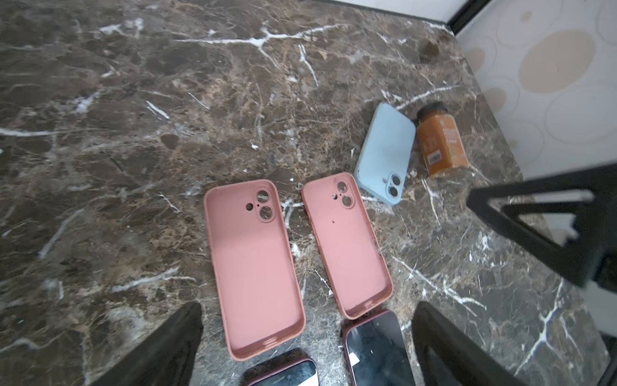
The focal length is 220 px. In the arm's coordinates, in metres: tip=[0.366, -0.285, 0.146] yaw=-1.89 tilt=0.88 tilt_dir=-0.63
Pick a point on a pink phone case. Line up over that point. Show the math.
Pink phone case: pixel (262, 310)
Where the gripper would land: (256, 297)
Gap right in the picture ≈ 0.007 m
Gap up in the picture ≈ -0.010 m
Picture right, in the arm's axes = (cos(yaw), sin(yaw)) = (cos(-1.89), sin(-1.89)) = (-0.314, -0.949)
Picture up, in the arm's axes = (-sin(yaw), cos(yaw)) = (0.949, -0.314)
Move = gap right × picture right + gap up × picture up = 0.007 × (-0.314, -0.949) + (-0.010) × (0.949, -0.314) = (-0.012, -0.004) m
Target = tip + move = (0.366, -0.285) + (-0.012, -0.004) = (0.354, -0.289) m
Distance to move = √((-0.012)² + (-0.004)²) = 0.013 m
Lined up already (within 0.02 m)? 0.013 < 0.02, so yes
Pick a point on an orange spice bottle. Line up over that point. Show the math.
Orange spice bottle: pixel (438, 134)
Where the gripper would land: (256, 297)
Gap right in the picture ≈ 0.251 m
Gap up in the picture ≈ 0.206 m
Picture right, in the arm's axes = (cos(yaw), sin(yaw)) = (cos(-1.89), sin(-1.89)) = (-0.314, -0.949)
Picture up, in the arm's axes = (-sin(yaw), cos(yaw)) = (0.949, -0.314)
Move = gap right × picture right + gap up × picture up = 0.251 × (-0.314, -0.949) + 0.206 × (0.949, -0.314) = (0.117, -0.303) m
Target = tip + move = (0.366, -0.285) + (0.117, -0.303) = (0.483, -0.588) m
Distance to move = √(0.117² + (-0.303)²) = 0.325 m
Lined up already (within 0.02 m)? 0.325 ≥ 0.02, so no
